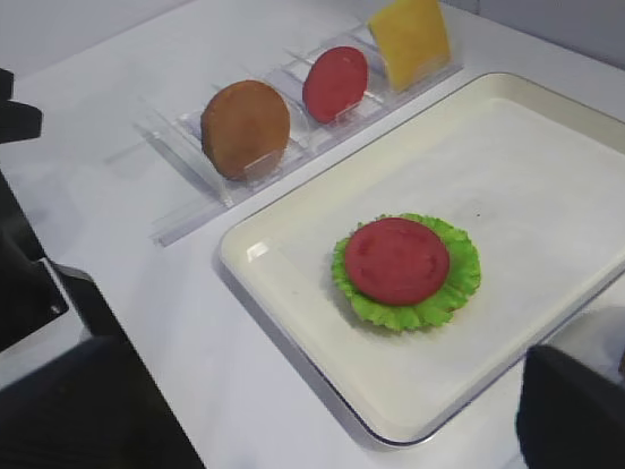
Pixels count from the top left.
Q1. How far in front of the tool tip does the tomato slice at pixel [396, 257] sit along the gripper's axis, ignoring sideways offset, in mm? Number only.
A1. 296

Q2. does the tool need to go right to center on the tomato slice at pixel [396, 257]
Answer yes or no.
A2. yes

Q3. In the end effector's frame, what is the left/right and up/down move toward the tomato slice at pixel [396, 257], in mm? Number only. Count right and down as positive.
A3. (55, 93)

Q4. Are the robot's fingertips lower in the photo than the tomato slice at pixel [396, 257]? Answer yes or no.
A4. yes

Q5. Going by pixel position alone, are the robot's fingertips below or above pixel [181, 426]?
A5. above

